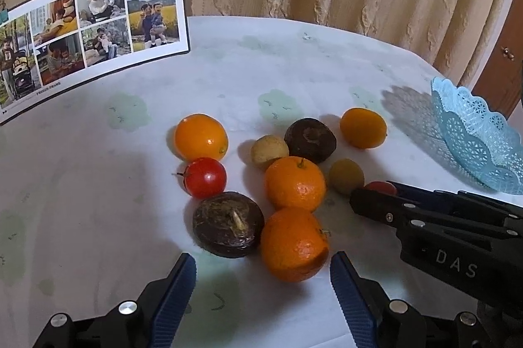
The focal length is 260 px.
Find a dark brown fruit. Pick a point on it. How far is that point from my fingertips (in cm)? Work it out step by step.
Where the fingertips would meet: at (262, 257), depth ≈ 13.1 cm
Dark brown fruit: at (227, 225), depth ≈ 12.8 cm
Forward = object depth - fingertip depth = 12.8 - 13.1 = -0.3 cm
Right of the fingertips ≈ -1.8 cm
Down from the fingertips ≈ -1.7 cm
Distance = sqrt(forward^2 + right^2 + down^2) = sqrt((-0.3)^2 + (-1.8)^2 + (-1.7)^2) = 2.5 cm
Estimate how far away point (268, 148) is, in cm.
17.6
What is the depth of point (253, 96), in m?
0.253
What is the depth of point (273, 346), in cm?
11.5
